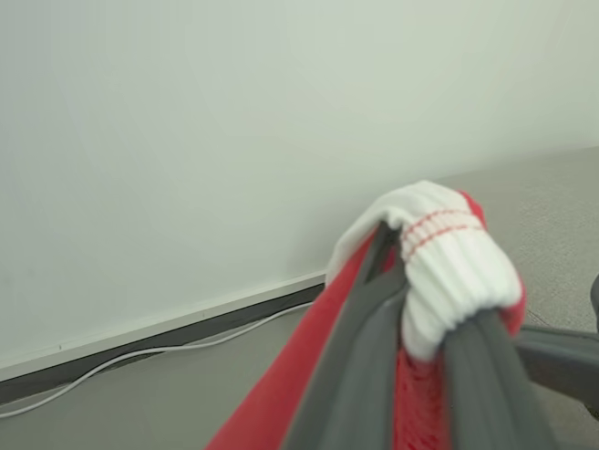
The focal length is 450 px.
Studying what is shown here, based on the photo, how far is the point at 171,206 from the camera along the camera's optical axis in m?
0.70

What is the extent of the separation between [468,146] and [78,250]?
0.69 metres

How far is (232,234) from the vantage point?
77.6 cm

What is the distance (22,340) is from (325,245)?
470mm

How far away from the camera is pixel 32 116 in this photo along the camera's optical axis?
1.863 ft

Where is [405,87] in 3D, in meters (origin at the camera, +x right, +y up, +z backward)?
(0.182, 0.240, -0.748)

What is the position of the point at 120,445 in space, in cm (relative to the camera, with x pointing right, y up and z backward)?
(-24.4, -30.8, -70.7)

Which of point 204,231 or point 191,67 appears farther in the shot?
point 204,231

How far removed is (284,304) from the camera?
90.3 centimetres

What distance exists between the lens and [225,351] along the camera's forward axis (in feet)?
2.83

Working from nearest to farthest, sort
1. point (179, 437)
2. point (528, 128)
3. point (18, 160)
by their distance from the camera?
1. point (18, 160)
2. point (179, 437)
3. point (528, 128)

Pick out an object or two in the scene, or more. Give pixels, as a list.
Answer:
- cuff (449,269)

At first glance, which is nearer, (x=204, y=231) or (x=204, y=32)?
(x=204, y=32)

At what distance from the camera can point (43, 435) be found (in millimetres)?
719

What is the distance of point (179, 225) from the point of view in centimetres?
72.7

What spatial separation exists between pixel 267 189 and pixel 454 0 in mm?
445

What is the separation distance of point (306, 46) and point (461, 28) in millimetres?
289

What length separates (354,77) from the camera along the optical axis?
70.4cm
